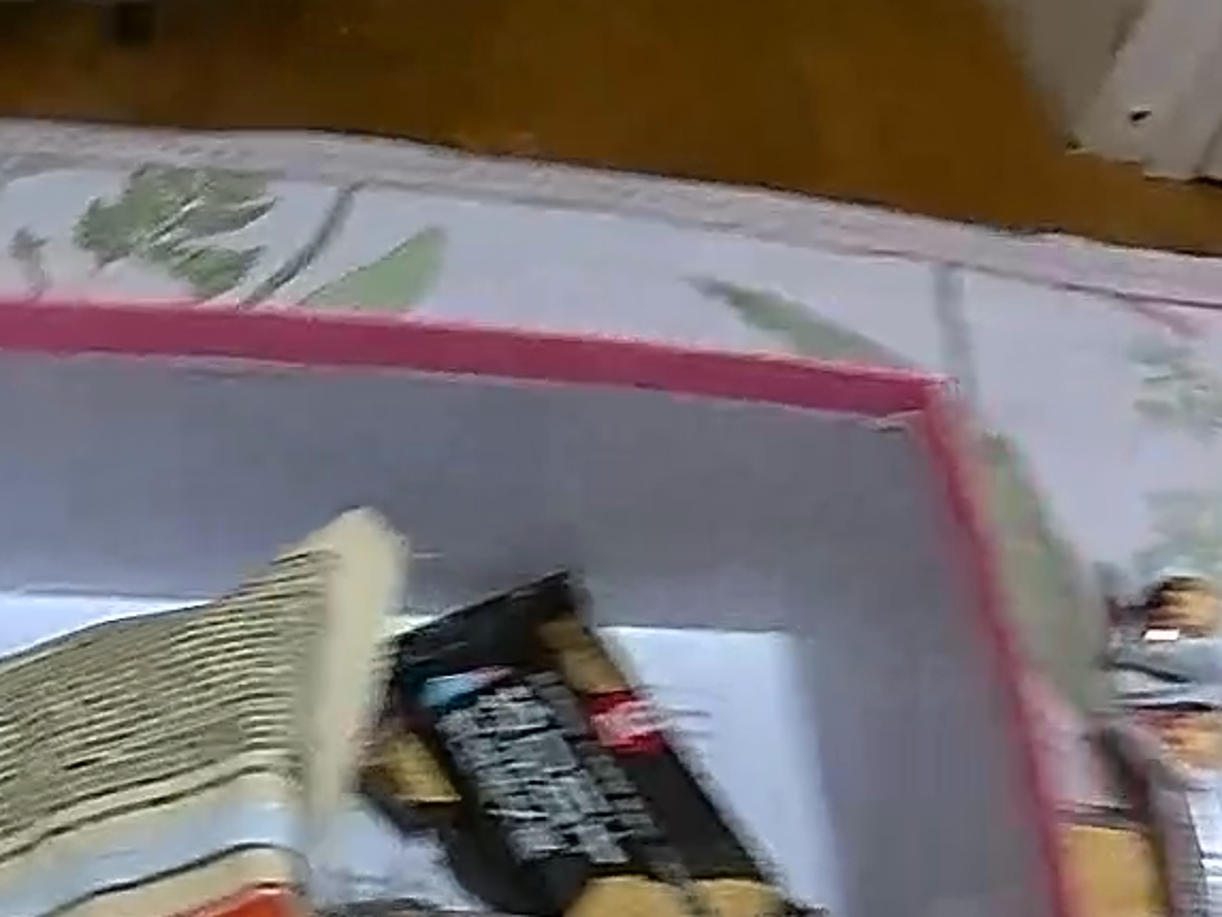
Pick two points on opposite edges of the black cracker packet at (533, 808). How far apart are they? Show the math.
Real span ≈ 6.4 cm
Opposite edges: (449, 865), (663, 721)
Apparent span = sqrt((663 - 449)^2 + (865 - 721)^2) = 258 px
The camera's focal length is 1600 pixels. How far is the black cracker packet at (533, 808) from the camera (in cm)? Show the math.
Distance = focal length * real span / apparent span = 1600 * 6.4 / 258 = 39.7 cm
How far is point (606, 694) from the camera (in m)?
0.401
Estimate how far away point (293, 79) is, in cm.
127.7
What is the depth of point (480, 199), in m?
0.549
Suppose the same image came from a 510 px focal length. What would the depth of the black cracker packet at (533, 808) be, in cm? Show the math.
Distance = focal length * real span / apparent span = 510 * 6.4 / 258 = 12.7 cm
